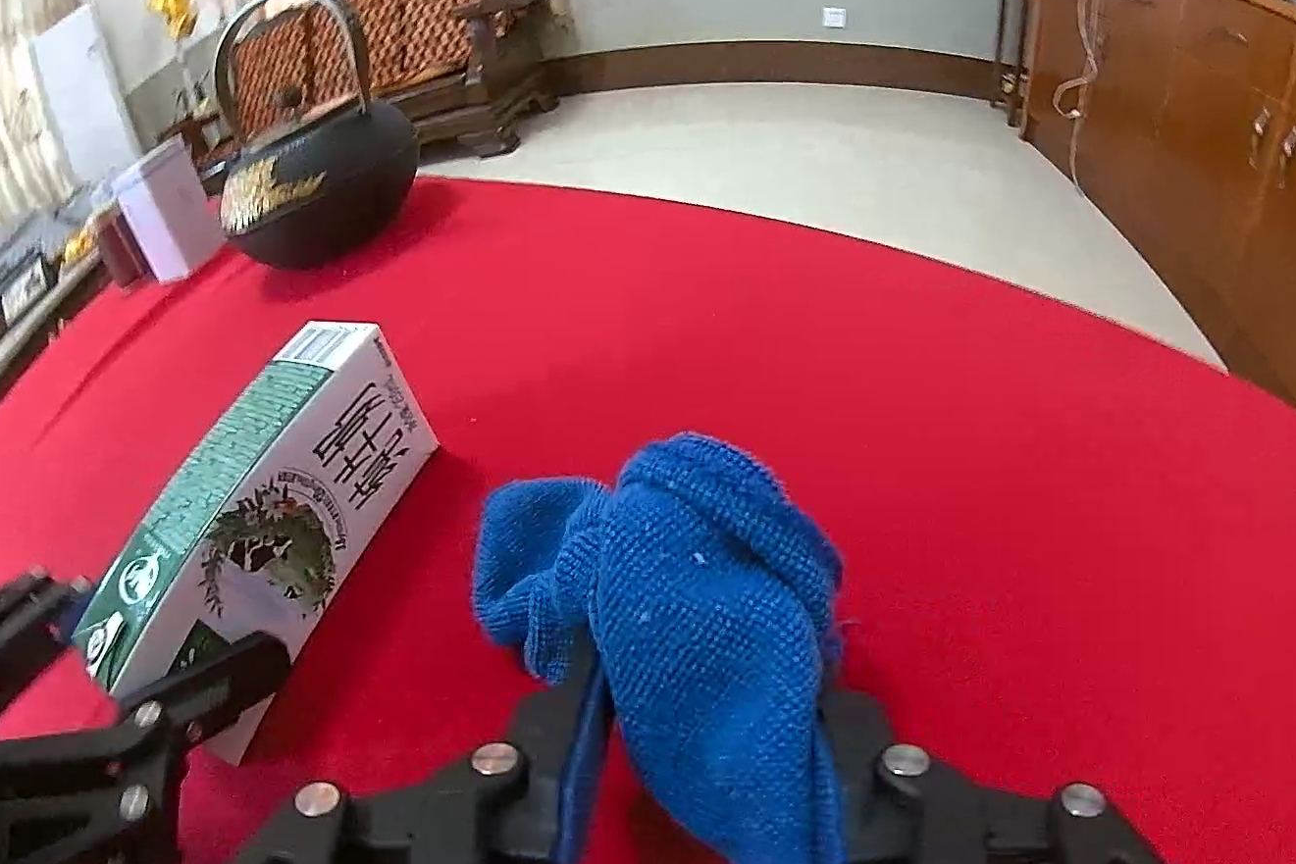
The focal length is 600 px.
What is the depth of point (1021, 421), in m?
0.180
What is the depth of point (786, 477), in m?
0.173
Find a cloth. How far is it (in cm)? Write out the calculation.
Location: (701, 582)
Edges: (631, 755), (835, 553)
Span in pixels = sqrt((835 - 631)^2 + (755 - 553)^2) = 287 px
True span: about 5.1 cm
Distance from the camera = focal length * true span / span in pixels = 600 * 5.1 / 287 = 10.7 cm
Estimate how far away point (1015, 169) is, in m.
1.425
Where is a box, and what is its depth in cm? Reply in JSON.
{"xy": [255, 533], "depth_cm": 12.6}
